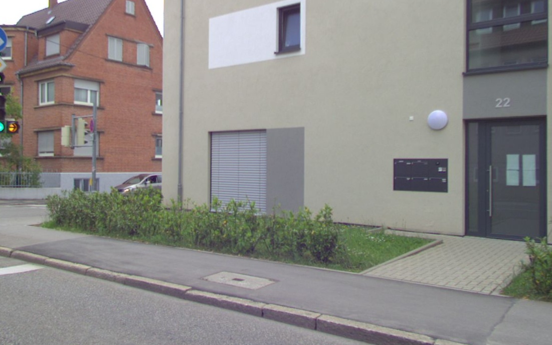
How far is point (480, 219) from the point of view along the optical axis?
11151 mm

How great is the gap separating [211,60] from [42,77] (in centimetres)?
1649

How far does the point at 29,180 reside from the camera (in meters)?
24.6

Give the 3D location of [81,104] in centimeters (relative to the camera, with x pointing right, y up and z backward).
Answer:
(-1105, 378, -2703)

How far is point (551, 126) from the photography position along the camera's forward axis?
10.3 m

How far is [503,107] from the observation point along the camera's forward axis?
10646 millimetres

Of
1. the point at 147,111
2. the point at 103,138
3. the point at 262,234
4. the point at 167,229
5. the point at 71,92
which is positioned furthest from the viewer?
the point at 147,111

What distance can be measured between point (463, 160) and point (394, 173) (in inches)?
56.5

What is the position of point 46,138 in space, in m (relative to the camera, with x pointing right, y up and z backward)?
(-13.00, 1.87, -26.72)

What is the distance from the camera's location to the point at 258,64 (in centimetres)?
1377

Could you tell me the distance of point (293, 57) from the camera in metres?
13.2

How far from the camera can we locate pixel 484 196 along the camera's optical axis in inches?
433

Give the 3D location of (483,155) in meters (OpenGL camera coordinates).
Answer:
(4.19, 0.36, -11.06)

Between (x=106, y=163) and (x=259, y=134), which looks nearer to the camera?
(x=259, y=134)

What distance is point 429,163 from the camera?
1142cm

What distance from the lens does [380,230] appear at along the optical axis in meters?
10.5

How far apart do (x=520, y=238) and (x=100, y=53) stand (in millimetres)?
24183

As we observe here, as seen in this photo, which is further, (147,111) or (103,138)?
(147,111)

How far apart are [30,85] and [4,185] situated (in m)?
6.99

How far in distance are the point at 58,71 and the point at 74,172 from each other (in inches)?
216

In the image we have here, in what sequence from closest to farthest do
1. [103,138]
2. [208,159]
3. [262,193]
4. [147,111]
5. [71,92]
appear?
[262,193]
[208,159]
[71,92]
[103,138]
[147,111]

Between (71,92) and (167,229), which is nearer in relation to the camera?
(167,229)

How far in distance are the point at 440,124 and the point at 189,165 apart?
7.34 meters
